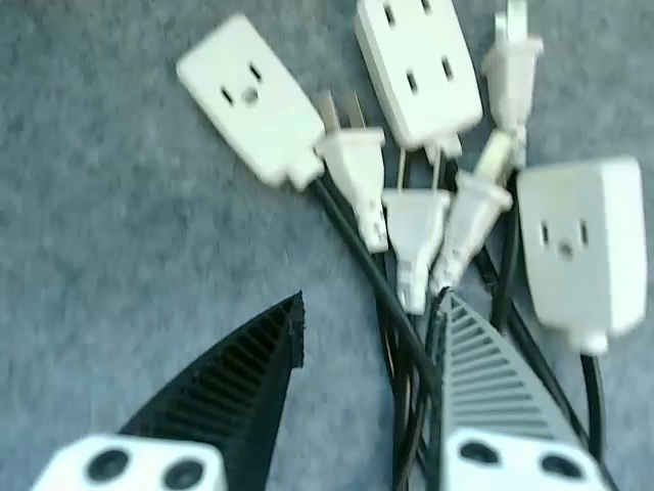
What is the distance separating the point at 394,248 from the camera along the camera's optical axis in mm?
154

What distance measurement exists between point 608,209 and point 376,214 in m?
0.066

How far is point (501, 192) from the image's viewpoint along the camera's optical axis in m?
0.147

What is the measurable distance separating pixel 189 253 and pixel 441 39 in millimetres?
107

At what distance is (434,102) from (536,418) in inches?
3.75

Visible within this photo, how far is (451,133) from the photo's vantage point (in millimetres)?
149

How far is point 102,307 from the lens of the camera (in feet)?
0.534

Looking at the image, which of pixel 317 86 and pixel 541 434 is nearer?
pixel 541 434

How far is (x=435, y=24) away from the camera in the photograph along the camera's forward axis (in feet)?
0.458

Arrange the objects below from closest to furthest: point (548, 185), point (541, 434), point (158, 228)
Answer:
1. point (541, 434)
2. point (548, 185)
3. point (158, 228)

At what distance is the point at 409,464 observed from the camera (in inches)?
5.95

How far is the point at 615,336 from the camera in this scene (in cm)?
15.2

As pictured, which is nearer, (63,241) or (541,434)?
(541,434)

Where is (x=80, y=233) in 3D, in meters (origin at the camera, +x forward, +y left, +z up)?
(0.164, 0.087, 0.005)

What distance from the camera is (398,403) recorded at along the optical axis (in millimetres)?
153

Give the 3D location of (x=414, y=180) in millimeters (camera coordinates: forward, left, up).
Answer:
(158, -30, 23)

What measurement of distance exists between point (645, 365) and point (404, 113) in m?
0.114
